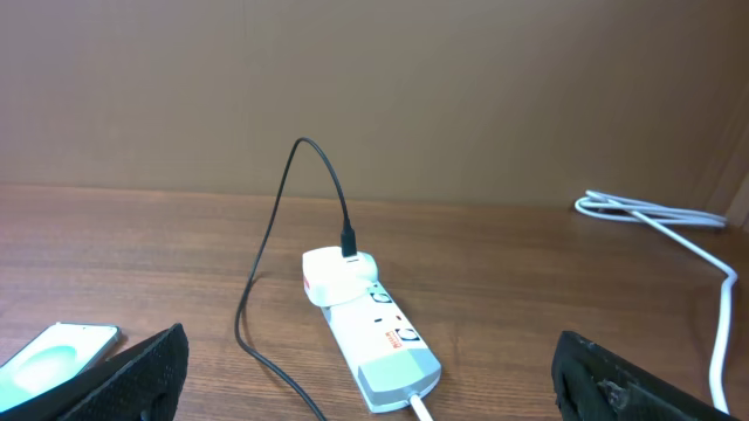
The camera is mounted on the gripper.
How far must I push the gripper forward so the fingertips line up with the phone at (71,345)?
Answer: 17.1 centimeters.
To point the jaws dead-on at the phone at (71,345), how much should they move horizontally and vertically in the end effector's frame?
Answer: Left 25.7 centimeters, down 16.8 centimeters.
